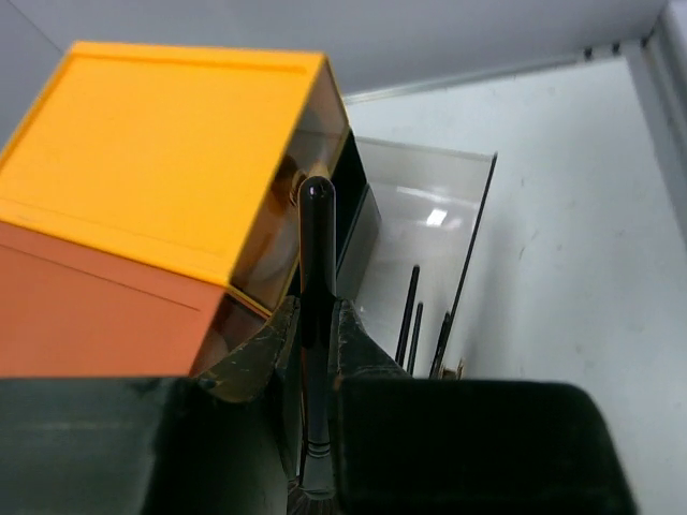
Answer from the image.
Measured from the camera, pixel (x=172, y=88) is 30cm away.
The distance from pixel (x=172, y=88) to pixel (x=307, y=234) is 23cm.
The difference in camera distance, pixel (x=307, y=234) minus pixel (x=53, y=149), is -18cm.
